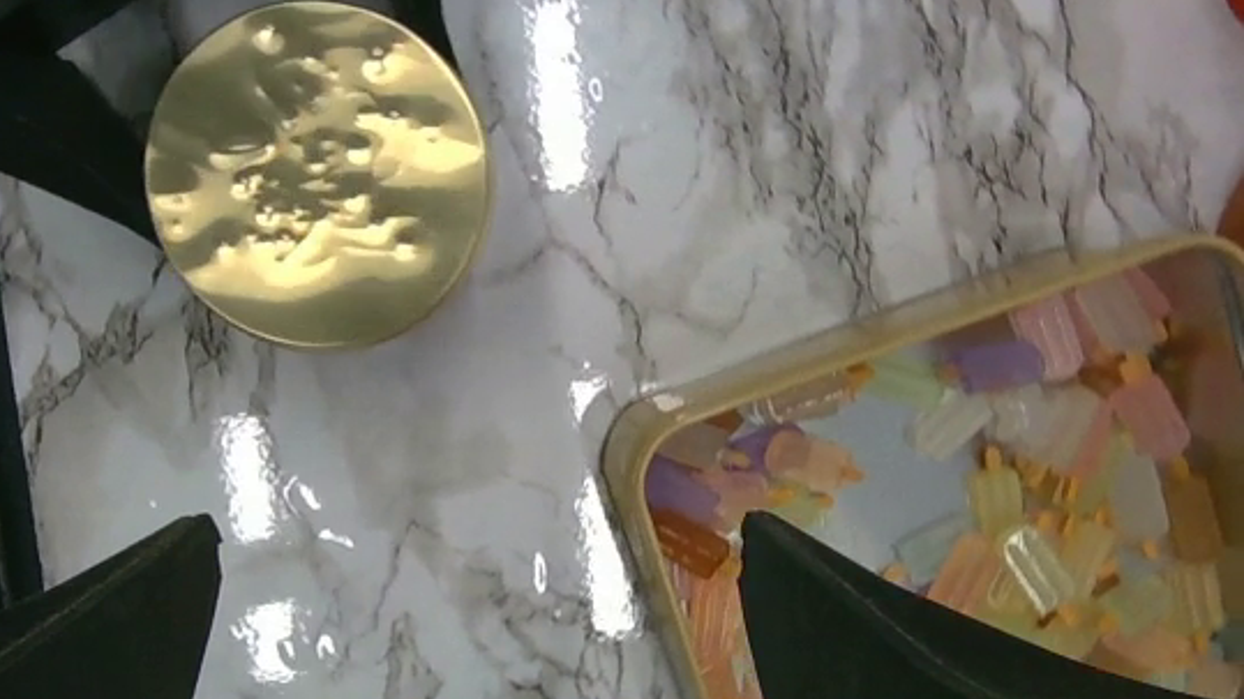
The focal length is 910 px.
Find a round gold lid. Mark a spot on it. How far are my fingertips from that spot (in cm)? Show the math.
Where the fingertips would meet: pixel (474, 540), depth ≈ 14.9 cm
Round gold lid: pixel (317, 167), depth ≈ 21.1 cm
Ahead = object depth - fingertip depth = 21.1 - 14.9 = 6.2 cm
Right of the fingertips ≈ -3.9 cm
Down from the fingertips ≈ -7.9 cm
Straight-line distance = sqrt(ahead^2 + right^2 + down^2) = sqrt(6.2^2 + (-3.9)^2 + (-7.9)^2) = 10.8 cm
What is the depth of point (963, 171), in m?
0.292
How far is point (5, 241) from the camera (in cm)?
27.8
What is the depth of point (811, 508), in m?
0.293
